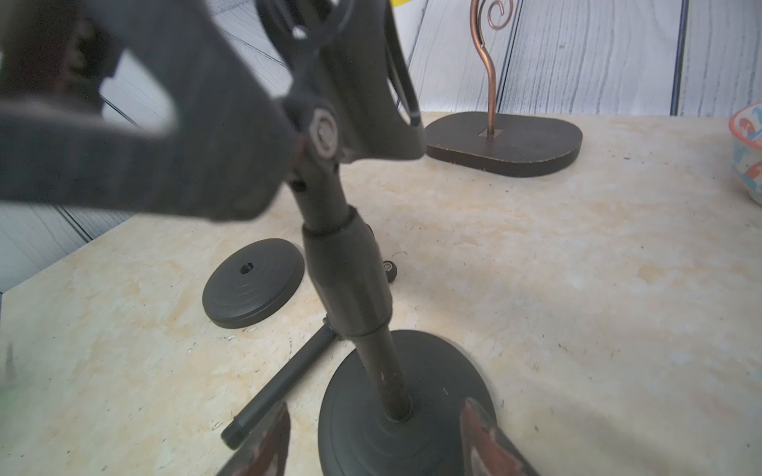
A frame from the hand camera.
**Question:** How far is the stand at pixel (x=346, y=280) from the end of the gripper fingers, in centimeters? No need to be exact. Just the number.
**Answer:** 5

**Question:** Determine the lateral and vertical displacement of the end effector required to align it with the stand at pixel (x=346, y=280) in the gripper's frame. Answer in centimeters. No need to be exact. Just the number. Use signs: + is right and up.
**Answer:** -1, 5

